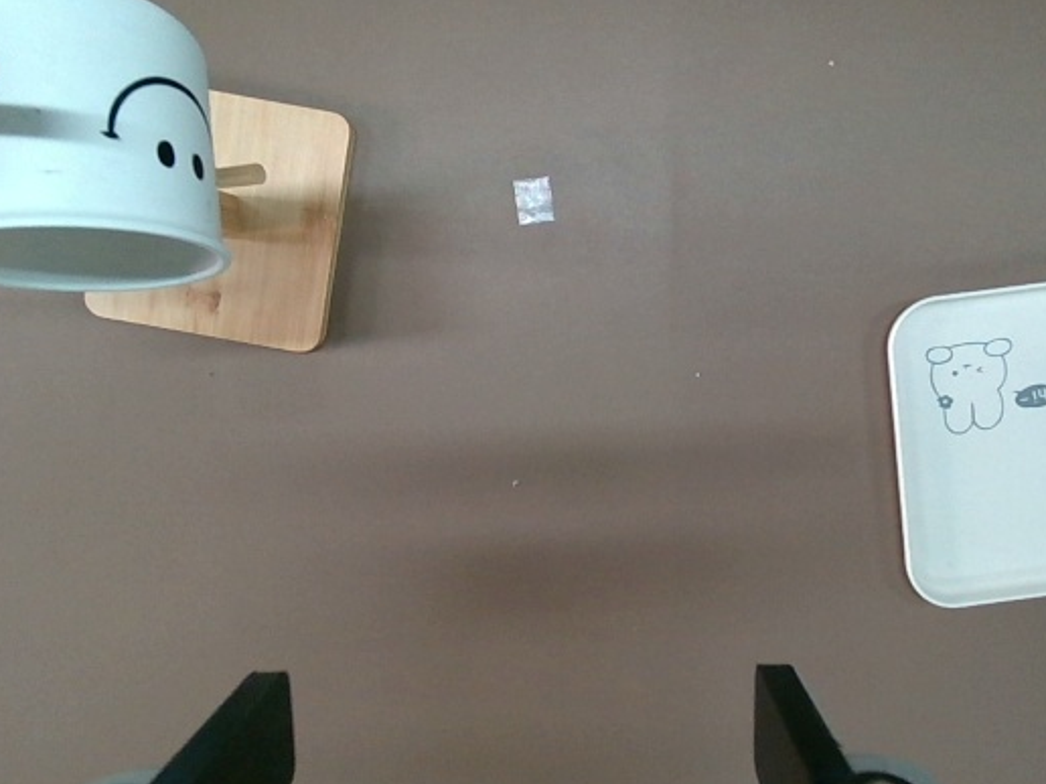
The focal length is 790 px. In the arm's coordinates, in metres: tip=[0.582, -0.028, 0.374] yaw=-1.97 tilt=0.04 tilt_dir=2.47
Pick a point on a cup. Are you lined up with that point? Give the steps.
Cup: at (65, 138)
Where the gripper would land: (569, 409)
Error right in the picture: about -0.147 m
Error up in the picture: about 0.131 m
Picture right, in the arm's axes = (cos(yaw), sin(yaw)) = (cos(-1.97), sin(-1.97)) = (-0.389, -0.921)
Picture up, in the arm's axes = (-sin(yaw), cos(yaw)) = (0.921, -0.389)
Move = error right * picture right + error up * picture up = -0.147 * (-0.389, -0.921) + 0.131 * (0.921, -0.389) = (0.178, 0.084) m
Goal = tip + move = (0.582, -0.028) + (0.178, 0.084) = (0.760, 0.056) m
Length of the move = sqrt(0.178^2 + 0.084^2) = 0.197 m
Lined up (within 0.02 m)? 0.197 >= 0.02, so no
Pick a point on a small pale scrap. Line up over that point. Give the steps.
Small pale scrap: at (532, 199)
Where the gripper would land: (569, 409)
Error right in the picture: about -0.022 m
Error up in the picture: about 0.143 m
Picture right, in the arm's axes = (cos(yaw), sin(yaw)) = (cos(-1.97), sin(-1.97)) = (-0.389, -0.921)
Picture up, in the arm's axes = (-sin(yaw), cos(yaw)) = (0.921, -0.389)
Move = error right * picture right + error up * picture up = -0.022 * (-0.389, -0.921) + 0.143 * (0.921, -0.389) = (0.140, -0.035) m
Goal = tip + move = (0.582, -0.028) + (0.140, -0.035) = (0.722, -0.063) m
Length of the move = sqrt(0.140^2 + (-0.035)^2) = 0.144 m
Lined up before moving (within 0.02 m)? 0.144 >= 0.02, so no
